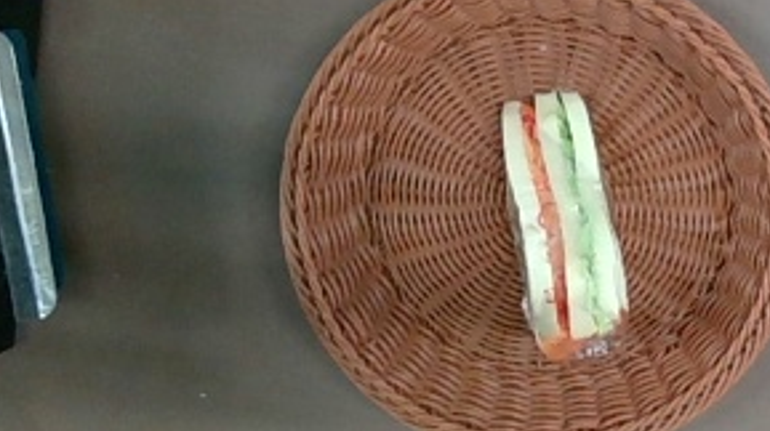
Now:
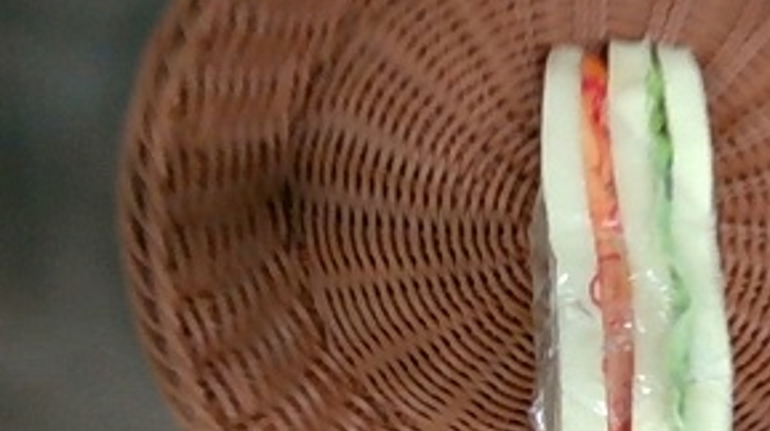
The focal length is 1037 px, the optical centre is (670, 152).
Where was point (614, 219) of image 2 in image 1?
[545, 184]
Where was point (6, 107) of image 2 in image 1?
[200, 189]
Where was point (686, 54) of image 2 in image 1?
[576, 95]
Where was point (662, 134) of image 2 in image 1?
[567, 137]
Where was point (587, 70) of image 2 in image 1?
[524, 111]
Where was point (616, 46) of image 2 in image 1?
[539, 96]
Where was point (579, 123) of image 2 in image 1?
[523, 140]
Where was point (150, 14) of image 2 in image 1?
[277, 122]
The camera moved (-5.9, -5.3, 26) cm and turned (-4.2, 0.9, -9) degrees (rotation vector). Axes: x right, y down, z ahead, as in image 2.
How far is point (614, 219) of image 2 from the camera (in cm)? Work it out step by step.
In image 1: (545, 184)
Lens distortion: small
With the camera's turn undone = (545, 184) rotated by (4.2, -0.9, 9) degrees = (531, 87)
Parallax in y = 87 - 219 = -132 px
Pixels from centre = 87 - 152 = -65 px
Depth = (focal length * move down - pixels from centre * move ahead) / parallax = (1037 * (-5.3) - (-65) * 26) / (-132) = (-5496.1 - (-1690)) / (-132) = -3806.1 / (-132) = 28.8 cm
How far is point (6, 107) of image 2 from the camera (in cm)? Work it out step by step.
In image 1: (200, 189)
Lens distortion: small
With the camera's turn undone = (200, 189) rotated by (4.2, -0.9, 9) degrees = (185, 37)
Parallax in x = 185 - 6 = 179 px
Pixels from centre = 185 - 670 = -485 px
Depth = (focal length * move right - pixels from centre * move ahead) / parallax = (1037 * (-5.9) - (-485) * 26) / 179 = (-6118.3 - (-12610)) / 179 = 6491.7 / 179 = 36.3 cm
